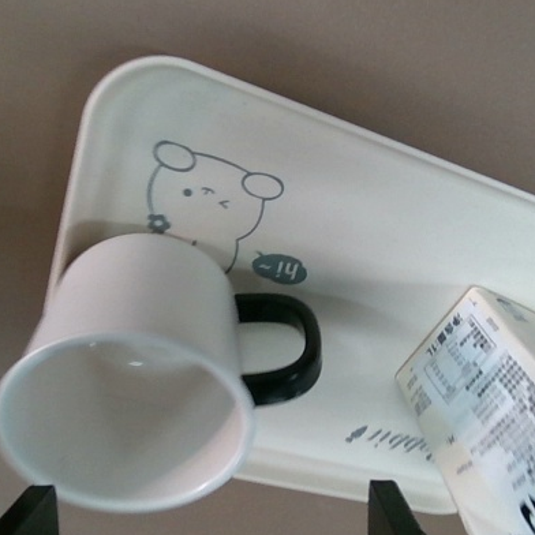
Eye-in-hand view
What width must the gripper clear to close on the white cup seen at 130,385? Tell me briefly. It's about 9.1 cm across.
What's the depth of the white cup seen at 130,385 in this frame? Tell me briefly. 27.7 cm, roughly.
